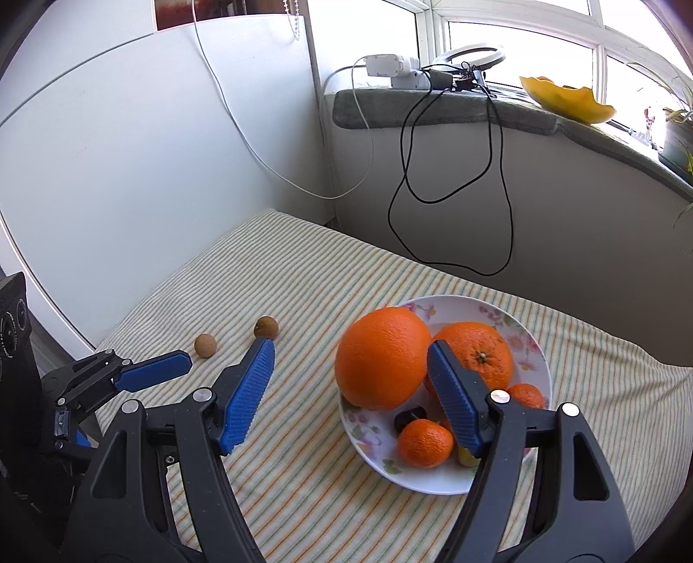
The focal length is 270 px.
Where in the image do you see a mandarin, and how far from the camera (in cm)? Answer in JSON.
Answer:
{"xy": [425, 442], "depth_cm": 13.6}

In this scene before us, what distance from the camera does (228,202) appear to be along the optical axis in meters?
0.429

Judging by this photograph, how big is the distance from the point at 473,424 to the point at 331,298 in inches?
9.66

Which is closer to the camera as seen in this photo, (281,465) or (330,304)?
(281,465)

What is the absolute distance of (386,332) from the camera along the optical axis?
0.163 metres

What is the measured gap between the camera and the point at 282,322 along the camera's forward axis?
0.287 metres

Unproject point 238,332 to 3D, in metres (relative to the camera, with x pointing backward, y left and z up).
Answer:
(-0.283, 0.127, -0.067)

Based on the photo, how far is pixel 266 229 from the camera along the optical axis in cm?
43.3

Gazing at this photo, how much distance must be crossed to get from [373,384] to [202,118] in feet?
1.424

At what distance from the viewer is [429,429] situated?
143 millimetres

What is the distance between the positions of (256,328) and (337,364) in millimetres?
127

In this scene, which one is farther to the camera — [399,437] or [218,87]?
[218,87]

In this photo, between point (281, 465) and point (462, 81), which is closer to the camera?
point (281, 465)

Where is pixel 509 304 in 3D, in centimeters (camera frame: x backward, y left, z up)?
(-26.4, -18.3, -3.5)

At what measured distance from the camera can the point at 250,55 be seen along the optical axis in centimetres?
32.6

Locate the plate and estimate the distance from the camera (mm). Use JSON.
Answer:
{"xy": [490, 310], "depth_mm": 227}

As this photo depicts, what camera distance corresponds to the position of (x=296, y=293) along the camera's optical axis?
0.317 m

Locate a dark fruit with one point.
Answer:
[409,418]

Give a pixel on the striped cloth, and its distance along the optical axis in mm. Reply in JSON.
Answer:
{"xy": [303, 277], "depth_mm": 335}

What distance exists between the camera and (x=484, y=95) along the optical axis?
1.040 feet

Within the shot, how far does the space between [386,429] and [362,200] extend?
0.494 m
